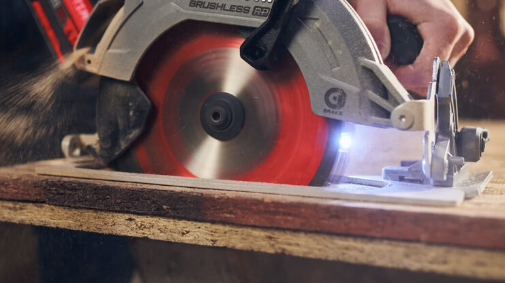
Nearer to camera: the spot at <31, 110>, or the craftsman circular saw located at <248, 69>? the craftsman circular saw located at <248, 69>
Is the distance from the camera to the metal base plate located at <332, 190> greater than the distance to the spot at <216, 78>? no
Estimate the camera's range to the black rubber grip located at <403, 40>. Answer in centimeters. 63.1 centimetres
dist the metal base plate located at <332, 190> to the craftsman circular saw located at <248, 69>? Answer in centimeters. 13.2 centimetres
